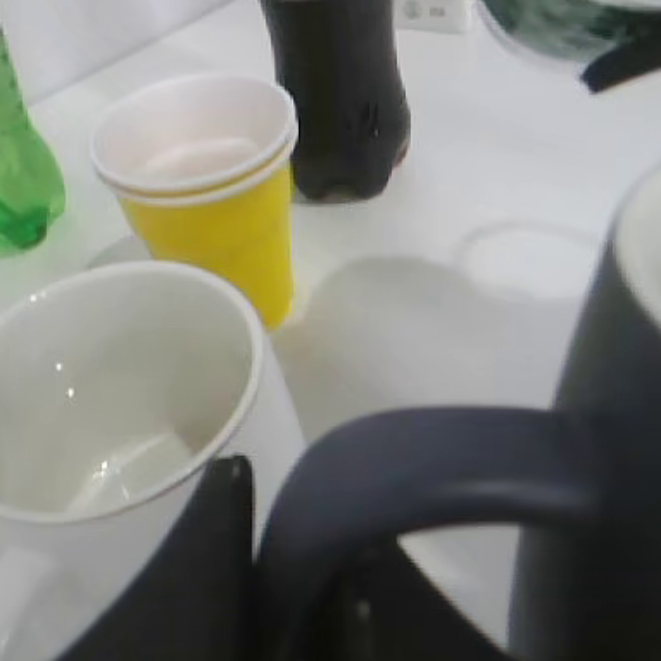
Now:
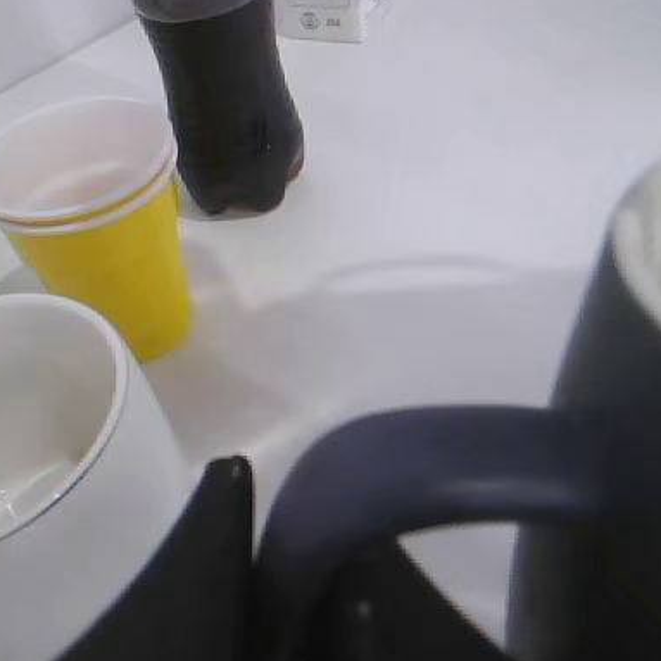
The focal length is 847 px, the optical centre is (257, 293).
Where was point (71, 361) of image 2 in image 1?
[196, 332]
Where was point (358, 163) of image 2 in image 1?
[462, 154]
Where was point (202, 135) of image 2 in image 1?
[310, 117]
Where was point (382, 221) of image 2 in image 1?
[489, 214]
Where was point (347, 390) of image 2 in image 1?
[456, 382]
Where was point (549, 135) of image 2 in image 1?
out of view
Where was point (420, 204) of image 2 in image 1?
[529, 198]
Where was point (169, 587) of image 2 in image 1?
on the gripper
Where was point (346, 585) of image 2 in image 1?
on the gripper
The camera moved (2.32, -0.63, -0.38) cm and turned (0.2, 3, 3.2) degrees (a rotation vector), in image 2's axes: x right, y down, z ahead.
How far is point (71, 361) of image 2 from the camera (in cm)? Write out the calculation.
Same point in image 1: (196, 332)
Lens distortion: small
With the camera's turn undone = (196, 332) rotated by (-0.2, -3, -3.2) degrees = (154, 340)
Disparity in x = 154 - 71 = 83 px
Pixels from centre = 154 - 257 = -103 px
Depth = (focal length * move right - pixels from centre * move ahead) / disparity = (847 * 2.32 - (-103) * (-0.38)) / 83 = (1965.04 - 39.14) / 83 = 1925.9 / 83 = 23.2 cm
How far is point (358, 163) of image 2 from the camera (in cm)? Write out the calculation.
Same point in image 1: (462, 154)
Lens distortion: small
With the camera's turn undone = (462, 154) rotated by (-0.2, -3, -3.2) degrees = (408, 149)
Disparity in x = 408 - 358 = 50 px
Pixels from centre = 408 - 257 = 151 px
Depth = (focal length * move right - pixels from centre * move ahead) / disparity = (847 * 2.32 - 151 * (-0.38)) / 50 = (1965.04 - (-57.38)) / 50 = 2022.42 / 50 = 40.4 cm
